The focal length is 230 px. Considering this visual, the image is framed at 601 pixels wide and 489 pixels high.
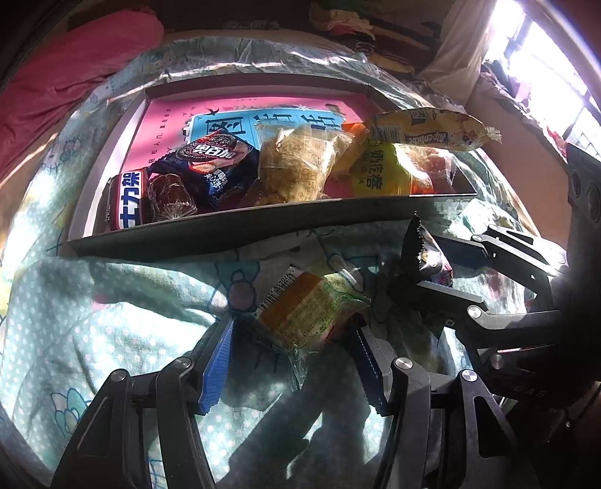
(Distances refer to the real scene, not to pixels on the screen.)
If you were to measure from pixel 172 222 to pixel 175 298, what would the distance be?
0.038 m

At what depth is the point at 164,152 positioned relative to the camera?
162 millimetres

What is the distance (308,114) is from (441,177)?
6.00 inches

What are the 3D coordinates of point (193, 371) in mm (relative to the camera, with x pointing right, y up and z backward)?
(-37, -41, -71)

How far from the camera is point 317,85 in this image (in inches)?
9.65

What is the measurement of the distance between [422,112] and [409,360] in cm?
15.9

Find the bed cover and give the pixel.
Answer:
(94,319)

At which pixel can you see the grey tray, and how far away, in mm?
(240, 225), 111 mm

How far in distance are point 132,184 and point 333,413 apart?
177mm

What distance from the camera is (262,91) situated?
0.773 feet

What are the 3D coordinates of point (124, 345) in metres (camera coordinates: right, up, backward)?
(-0.084, -0.043, -0.085)

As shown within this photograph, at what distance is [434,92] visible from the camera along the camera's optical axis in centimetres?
101.9

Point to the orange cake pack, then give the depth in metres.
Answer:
[306, 314], 0.102 metres

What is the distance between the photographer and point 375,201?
125 mm

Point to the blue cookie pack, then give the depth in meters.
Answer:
(210, 166), 0.125 meters

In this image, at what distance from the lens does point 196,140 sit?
13.9cm

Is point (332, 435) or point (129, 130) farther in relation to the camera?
point (129, 130)

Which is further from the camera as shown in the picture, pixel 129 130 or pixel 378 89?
pixel 378 89

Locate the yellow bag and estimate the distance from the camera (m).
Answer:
[432, 130], 0.121 m

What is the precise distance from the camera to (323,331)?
100 mm

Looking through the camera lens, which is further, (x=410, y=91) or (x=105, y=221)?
(x=410, y=91)

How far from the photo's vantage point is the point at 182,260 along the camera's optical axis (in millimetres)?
109
